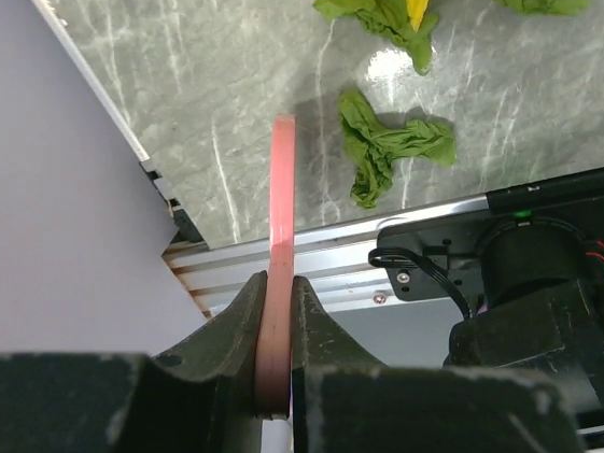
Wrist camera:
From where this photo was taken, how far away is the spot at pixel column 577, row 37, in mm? 218 millimetres or so.
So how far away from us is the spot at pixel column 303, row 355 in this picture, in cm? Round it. The spot at pixel column 303, row 355 sits about 8 centimetres away.
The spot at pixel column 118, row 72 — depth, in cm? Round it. Somewhere near 29 centimetres.
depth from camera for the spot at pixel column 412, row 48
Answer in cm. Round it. Around 24 centimetres.
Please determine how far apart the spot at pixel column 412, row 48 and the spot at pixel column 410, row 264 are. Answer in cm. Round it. Just about 16 centimetres.
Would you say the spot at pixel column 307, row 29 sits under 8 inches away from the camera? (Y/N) N.
